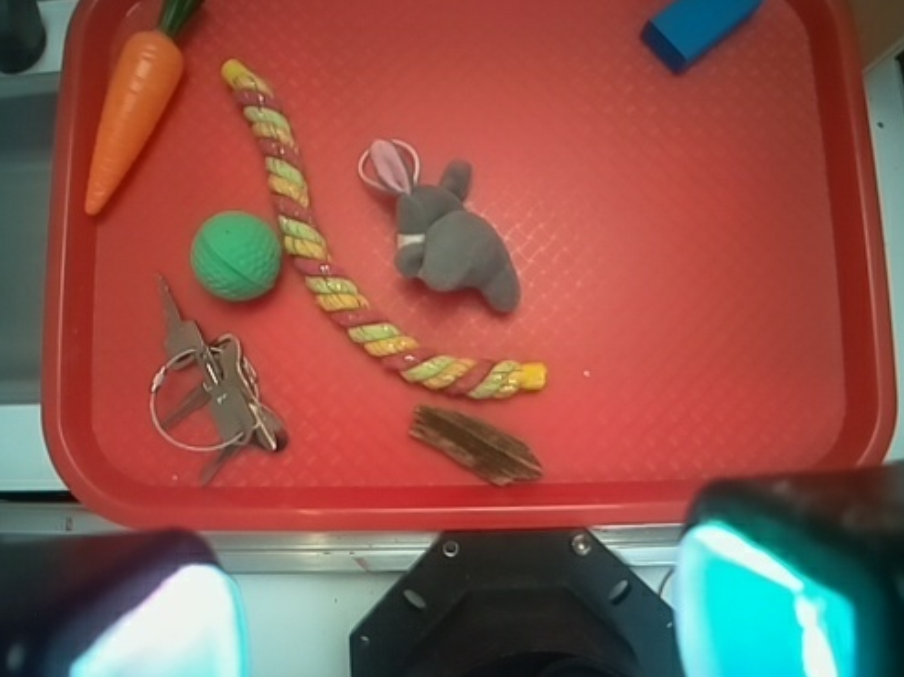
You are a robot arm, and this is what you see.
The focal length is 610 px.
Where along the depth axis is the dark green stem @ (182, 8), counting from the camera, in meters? Approx. 0.296 meters
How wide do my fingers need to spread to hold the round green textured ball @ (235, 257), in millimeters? Approx. 39 millimeters
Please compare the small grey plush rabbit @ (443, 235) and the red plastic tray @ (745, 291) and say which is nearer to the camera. The small grey plush rabbit
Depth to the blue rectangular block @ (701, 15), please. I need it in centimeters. Approx. 30.3 centimeters
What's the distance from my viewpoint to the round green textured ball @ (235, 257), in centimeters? Approx. 26.5 centimeters
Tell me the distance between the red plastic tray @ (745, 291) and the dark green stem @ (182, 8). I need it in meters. Approx. 0.322 meters
